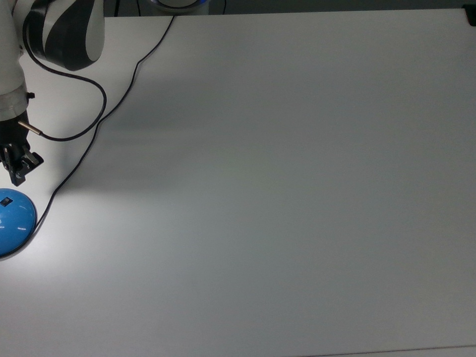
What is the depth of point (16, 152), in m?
0.722
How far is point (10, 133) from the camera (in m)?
0.679
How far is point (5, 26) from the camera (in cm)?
56.5
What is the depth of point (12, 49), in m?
0.591
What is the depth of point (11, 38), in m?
0.582
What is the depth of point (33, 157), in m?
0.731
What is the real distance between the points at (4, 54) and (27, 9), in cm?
7.9
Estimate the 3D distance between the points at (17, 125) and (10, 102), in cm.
5.6
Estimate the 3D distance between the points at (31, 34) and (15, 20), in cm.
2.9
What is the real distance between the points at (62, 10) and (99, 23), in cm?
5.4
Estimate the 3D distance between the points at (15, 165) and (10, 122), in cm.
11.4
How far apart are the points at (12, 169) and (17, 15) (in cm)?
27.1
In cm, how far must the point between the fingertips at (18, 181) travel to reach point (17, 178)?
2.0
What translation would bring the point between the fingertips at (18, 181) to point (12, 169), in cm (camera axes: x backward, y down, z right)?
4.6, -2.1, 0.9
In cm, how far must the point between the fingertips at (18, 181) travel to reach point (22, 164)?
5.5
